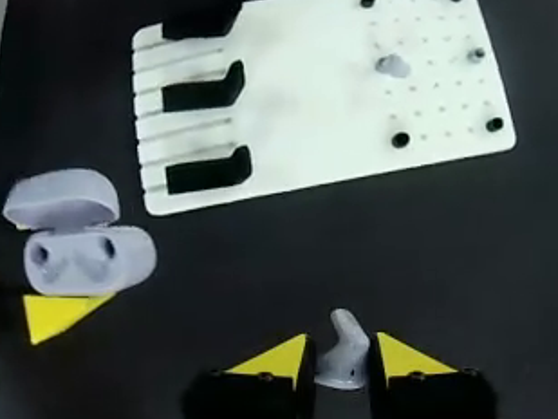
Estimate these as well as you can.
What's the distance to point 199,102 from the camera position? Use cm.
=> 26.5 centimeters.
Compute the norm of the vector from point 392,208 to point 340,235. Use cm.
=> 4.4 centimeters.
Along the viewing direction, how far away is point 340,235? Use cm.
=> 27.9 centimeters.
